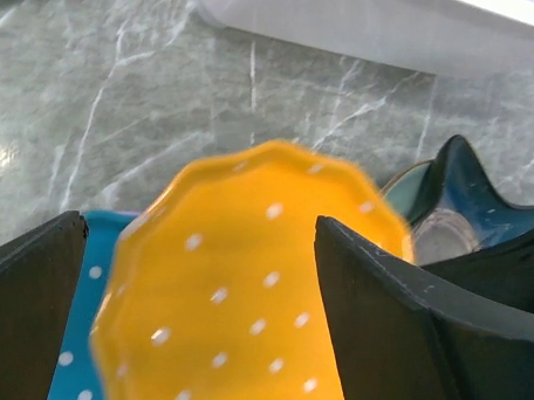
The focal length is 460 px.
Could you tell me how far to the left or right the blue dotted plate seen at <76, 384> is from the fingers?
left 8 cm
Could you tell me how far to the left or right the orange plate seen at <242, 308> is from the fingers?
right 2 cm
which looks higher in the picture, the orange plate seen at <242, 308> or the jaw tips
the jaw tips
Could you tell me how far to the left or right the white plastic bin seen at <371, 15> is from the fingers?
right 10 cm
